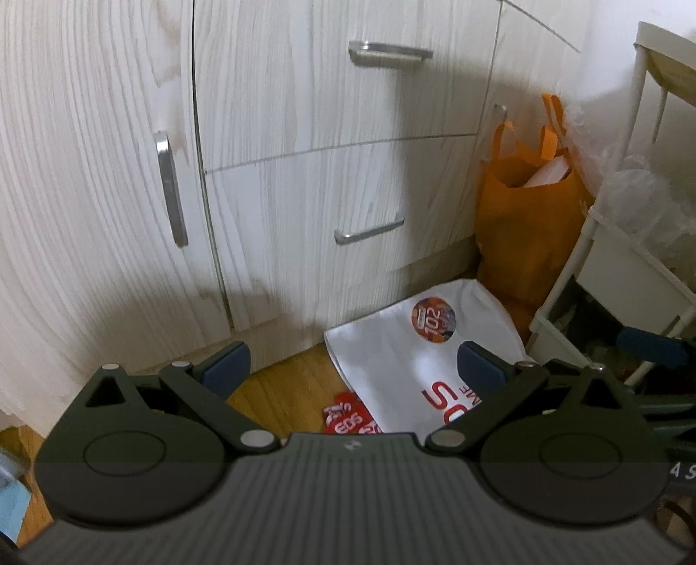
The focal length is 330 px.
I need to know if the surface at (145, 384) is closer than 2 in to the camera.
no
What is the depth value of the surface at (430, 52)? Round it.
approx. 11 in
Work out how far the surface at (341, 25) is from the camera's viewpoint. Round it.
approx. 9 in
